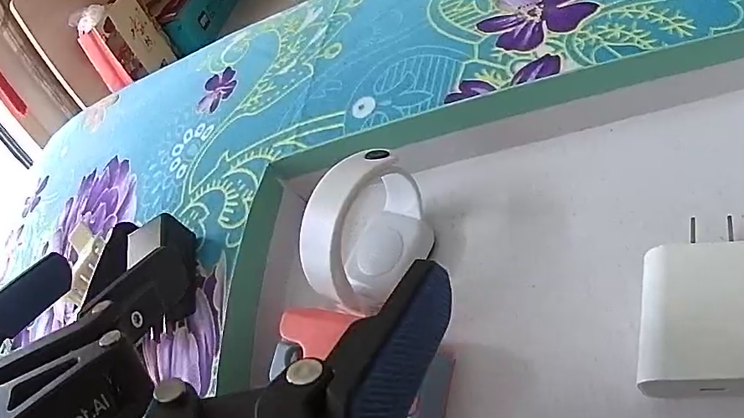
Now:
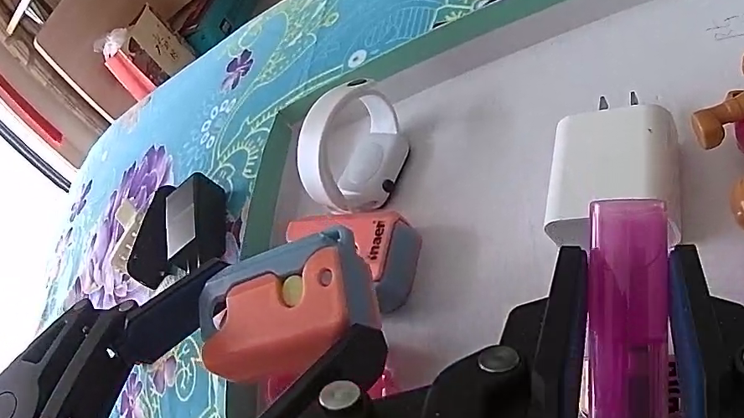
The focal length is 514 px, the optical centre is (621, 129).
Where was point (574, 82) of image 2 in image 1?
[639, 184]
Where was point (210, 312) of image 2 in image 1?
moved
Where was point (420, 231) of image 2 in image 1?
[452, 348]
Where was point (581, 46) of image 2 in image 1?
[648, 140]
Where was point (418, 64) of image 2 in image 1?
[448, 135]
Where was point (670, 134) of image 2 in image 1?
out of view
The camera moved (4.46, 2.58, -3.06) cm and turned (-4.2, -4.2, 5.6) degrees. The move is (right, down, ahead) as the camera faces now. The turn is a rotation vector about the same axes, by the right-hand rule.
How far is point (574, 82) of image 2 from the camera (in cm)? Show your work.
Match in image 1: (639, 184)
Lens distortion: small
With the camera's turn undone = (639, 184) rotated by (4.2, 4.2, -5.6) degrees = (680, 143)
Parallax in x = 680 − 574 = 106 px
Pixels from centre = 680 − 621 = 59 px
Depth = (focal length × move right − pixels from centre × move ahead) ÷ parallax = (514 × 4.46 − 59 × (-3.06)) ÷ 106 = (2292.44 − (-180.54)) ÷ 106 = 2472.98 ÷ 106 = 23.3 cm
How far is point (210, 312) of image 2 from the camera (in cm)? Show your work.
Match in image 1: it moved, so can't triangulate
Depth ≈ 12.4 cm
